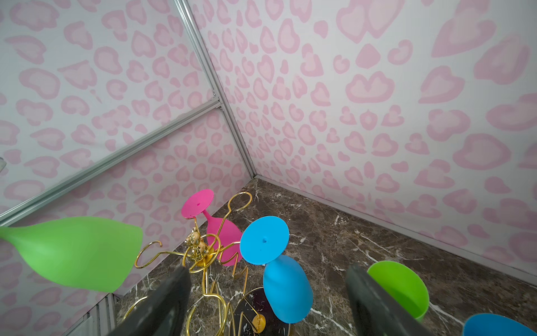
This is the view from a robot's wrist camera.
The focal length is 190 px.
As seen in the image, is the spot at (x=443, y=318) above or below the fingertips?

below

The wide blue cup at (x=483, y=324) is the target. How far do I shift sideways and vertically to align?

right 289 millimeters, down 195 millimeters

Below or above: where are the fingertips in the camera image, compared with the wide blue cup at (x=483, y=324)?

above

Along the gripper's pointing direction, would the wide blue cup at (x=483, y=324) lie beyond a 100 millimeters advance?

no

